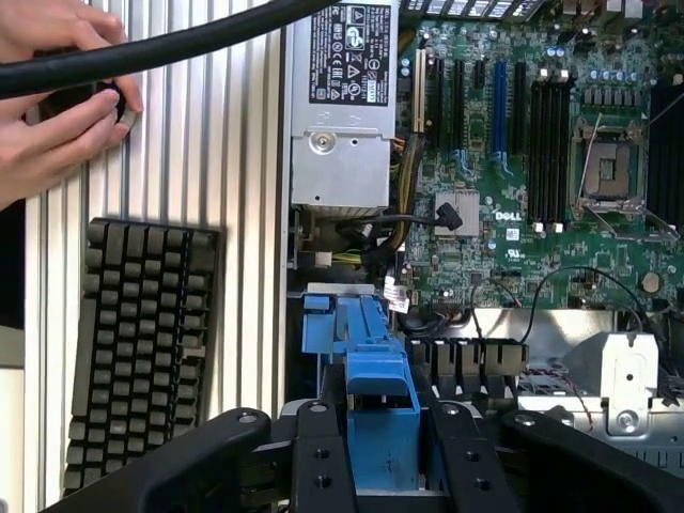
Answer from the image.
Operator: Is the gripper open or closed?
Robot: Closed around a blue part, it seems
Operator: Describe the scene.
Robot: An opened desktop computer lies on its side, showing its green circuit board, power supply and cables. Beside it, a black keyboard rests on a ridged, light-coloured surface, and a person's hands hold a dark object. Black gripper parts and blue plastic pieces are at the bottom of the view.
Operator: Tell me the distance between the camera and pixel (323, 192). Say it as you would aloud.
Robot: two hundred sixty-nine millimetres
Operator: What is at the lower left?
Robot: It is a black keyboard.
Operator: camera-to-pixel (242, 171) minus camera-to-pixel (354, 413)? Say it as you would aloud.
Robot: three hundred seventeen millimetres
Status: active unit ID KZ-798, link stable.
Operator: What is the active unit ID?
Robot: KZ-798
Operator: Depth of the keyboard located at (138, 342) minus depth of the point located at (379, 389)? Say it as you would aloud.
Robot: two hundred eighty-four millimetres
